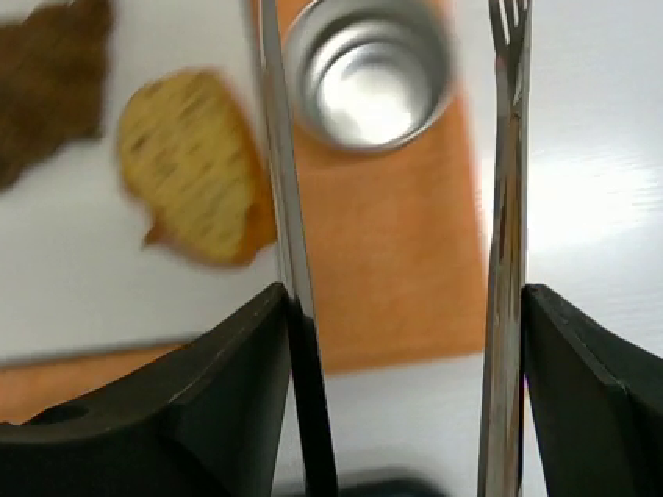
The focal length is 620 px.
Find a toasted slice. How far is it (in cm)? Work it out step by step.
Location: (189, 160)
Edges: (158, 82), (230, 264)
Size in pixels = √((230 - 158)² + (264 - 82)²) = 196 px
Physical size ≈ 10.3 cm
Distance = focal length × physical size / size in pixels = 620 × 10.3 / 196 = 32.6 cm
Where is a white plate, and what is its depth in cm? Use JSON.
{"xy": [33, 271], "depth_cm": 33.5}
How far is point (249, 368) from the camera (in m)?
0.106
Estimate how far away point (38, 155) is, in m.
0.323
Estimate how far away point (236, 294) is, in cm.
33.5
